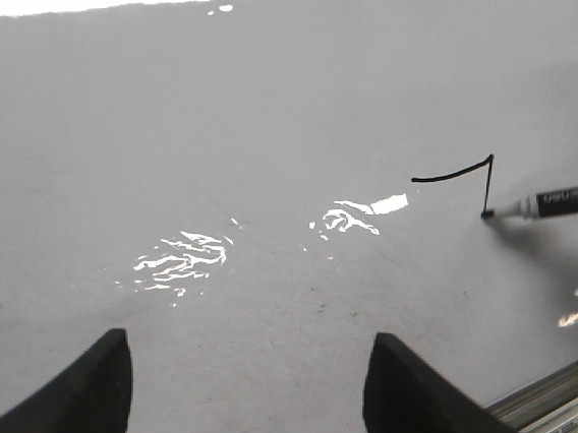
Looking at the image, is the marker at [559, 202] situated on the gripper's left or right? Return JSON.
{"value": "right"}
What's the distance to the marker at [559, 202] from the camera position in meters? Return JSON.
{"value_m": 0.282}
